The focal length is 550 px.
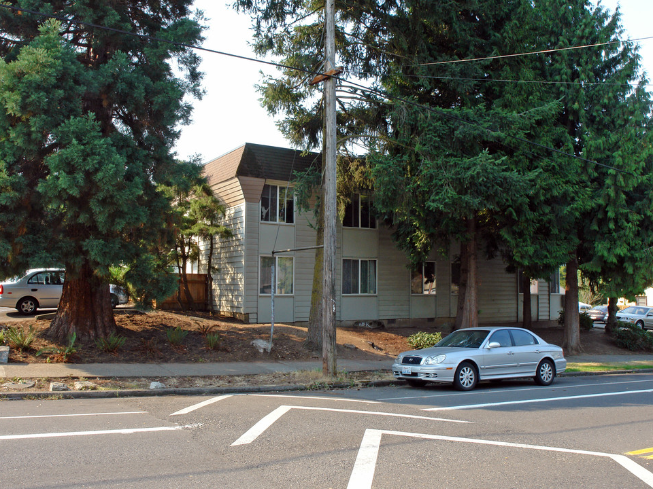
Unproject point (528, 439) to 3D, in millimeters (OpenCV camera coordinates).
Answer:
(2616, 2529, 7225)

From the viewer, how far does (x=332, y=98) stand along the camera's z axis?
1358 cm

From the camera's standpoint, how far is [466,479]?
5460mm

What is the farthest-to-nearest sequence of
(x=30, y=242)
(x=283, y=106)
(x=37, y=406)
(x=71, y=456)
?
(x=283, y=106), (x=30, y=242), (x=37, y=406), (x=71, y=456)

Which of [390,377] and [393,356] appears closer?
[390,377]

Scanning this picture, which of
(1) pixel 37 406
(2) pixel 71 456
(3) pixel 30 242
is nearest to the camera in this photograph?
(2) pixel 71 456

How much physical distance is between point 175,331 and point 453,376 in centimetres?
763

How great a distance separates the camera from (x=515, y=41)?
18196 mm

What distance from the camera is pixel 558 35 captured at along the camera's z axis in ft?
65.4

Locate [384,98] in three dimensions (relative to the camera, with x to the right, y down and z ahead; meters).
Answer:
(1.88, -4.73, 17.97)

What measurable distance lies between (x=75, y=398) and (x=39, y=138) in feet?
18.1

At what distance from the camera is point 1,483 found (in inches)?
194

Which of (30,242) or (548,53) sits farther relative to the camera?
(548,53)

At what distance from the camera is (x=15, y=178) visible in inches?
460

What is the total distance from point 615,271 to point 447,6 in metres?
11.0

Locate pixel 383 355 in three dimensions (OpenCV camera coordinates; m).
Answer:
(1.80, 3.52, 17.53)

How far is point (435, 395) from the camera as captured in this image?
1114 cm

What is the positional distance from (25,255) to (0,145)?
2.46 m

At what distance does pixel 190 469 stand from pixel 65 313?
10.5 metres

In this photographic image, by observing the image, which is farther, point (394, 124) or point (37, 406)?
point (394, 124)

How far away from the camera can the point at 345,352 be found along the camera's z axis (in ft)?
56.3

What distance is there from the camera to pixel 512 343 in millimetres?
13048

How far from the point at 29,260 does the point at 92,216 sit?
1647 mm
